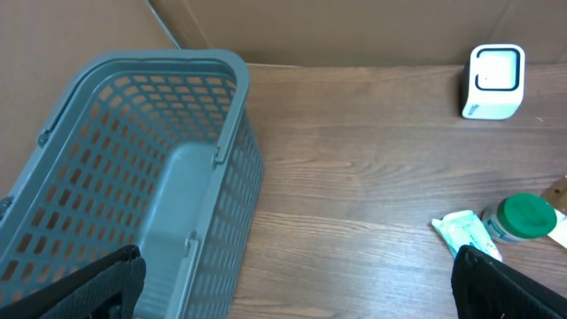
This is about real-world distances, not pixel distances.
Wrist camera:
Prompt: Straight-line distance, the point at <501, 253> to the point at <149, 70>? Round it.
Response: 26 inches

Prompt: camera distance: the point at <149, 70> less than the point at <372, 205>? Answer yes or no.
Response: yes

Prompt: Tell me if the point at <112, 128> is beyond 44 inches from the camera. Answer yes or no.
Response: no

Prompt: For the point at <501, 253> and the point at <495, 134>, which is farther from the camera?
Response: the point at <495, 134>

Prompt: Checking: how far is the point at <404, 204> from my camera right now? Round it.
Response: 21 inches

Prompt: How far is the point at <372, 205> from the point at <495, 134>? Round it.
Response: 11 inches

Prompt: How far do you reckon the point at <529, 268> is from the point at <112, 128>? Round it.
Response: 29 inches

Prompt: For this image, determine the depth of the point at <529, 268>. Round it.
Response: 18 inches

